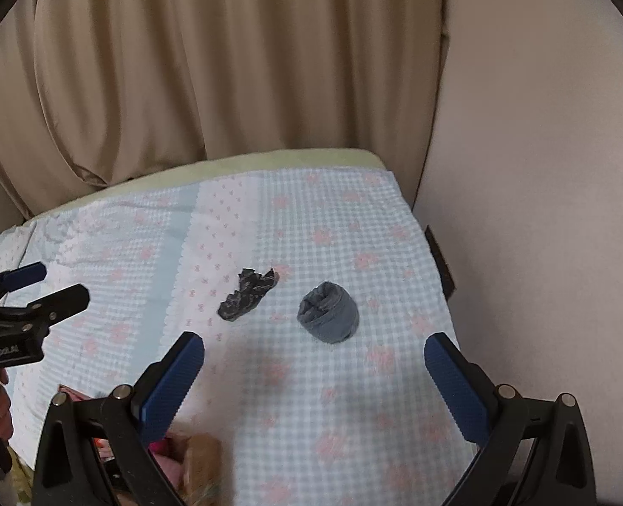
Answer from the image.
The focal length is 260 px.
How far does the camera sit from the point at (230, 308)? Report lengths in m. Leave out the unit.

0.419

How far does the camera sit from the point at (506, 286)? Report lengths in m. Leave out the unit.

0.419

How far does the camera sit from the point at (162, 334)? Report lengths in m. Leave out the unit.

0.417

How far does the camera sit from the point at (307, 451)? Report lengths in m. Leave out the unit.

0.289

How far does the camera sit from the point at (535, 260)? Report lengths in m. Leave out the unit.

0.334

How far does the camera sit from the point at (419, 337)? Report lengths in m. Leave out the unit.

0.386

